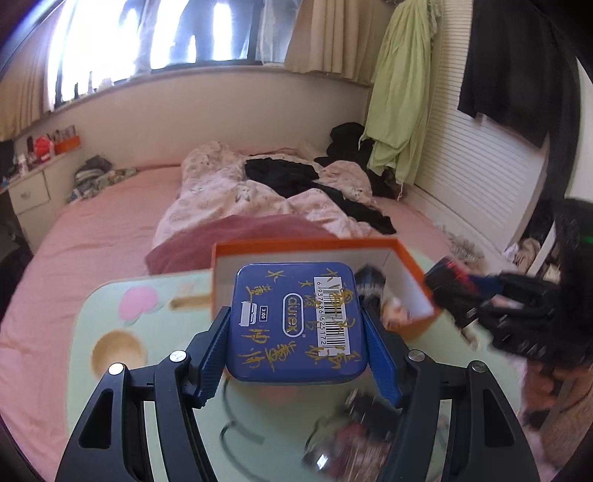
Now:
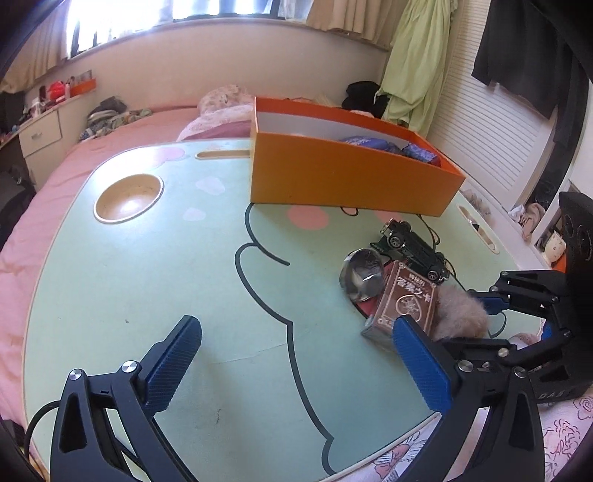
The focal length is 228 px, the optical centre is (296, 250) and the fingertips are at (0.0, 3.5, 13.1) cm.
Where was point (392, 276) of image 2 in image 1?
[351, 457]
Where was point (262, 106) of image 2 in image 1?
[221, 251]
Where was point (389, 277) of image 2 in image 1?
[349, 458]
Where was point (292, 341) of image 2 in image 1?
out of view
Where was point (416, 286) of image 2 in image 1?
[372, 457]
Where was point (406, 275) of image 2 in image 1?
[363, 452]
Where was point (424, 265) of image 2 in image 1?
[382, 432]
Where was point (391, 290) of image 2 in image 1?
[349, 473]
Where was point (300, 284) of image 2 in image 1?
[273, 458]
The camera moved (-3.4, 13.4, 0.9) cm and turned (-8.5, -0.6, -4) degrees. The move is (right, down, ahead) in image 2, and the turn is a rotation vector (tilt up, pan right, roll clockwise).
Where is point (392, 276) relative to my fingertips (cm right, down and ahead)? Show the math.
Match in image 1: (351, 457)
Lens distortion: too large to triangulate
Estimated depth ≈ 15.6 cm
Right of the camera ≈ 7.1 cm
Down from the camera ≈ 1.9 cm
Offset = (right, down, depth) - fingertips = (7.1, 1.9, 15.6) - (0.0, 3.5, 13.1) = (7.1, -1.6, 2.5) cm
Is that point where the fingertips would close? no
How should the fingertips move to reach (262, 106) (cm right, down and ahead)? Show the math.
Match in image 1: (221, 251)
Lens distortion: too large to triangulate
Estimated depth ≈ 24.2 cm
Right of the camera ≈ -4.3 cm
Down from the camera ≈ -18.0 cm
Offset = (right, down, depth) - fingertips = (-4.3, -18.0, 24.2) - (0.0, 3.5, 13.1) = (-4.3, -21.5, 11.1) cm
Is that point where the fingertips would close? no
